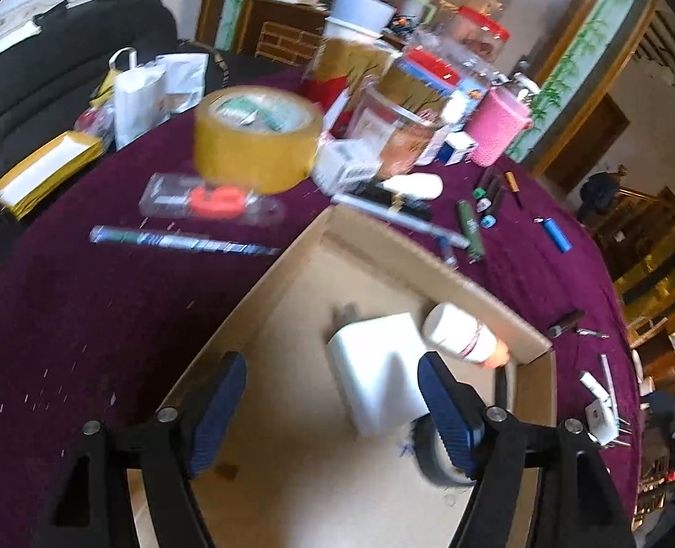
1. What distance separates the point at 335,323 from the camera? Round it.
Approximately 17 centimetres.
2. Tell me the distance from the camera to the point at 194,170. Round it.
Approximately 20 centimetres.
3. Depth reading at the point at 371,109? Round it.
Approximately 23 centimetres.
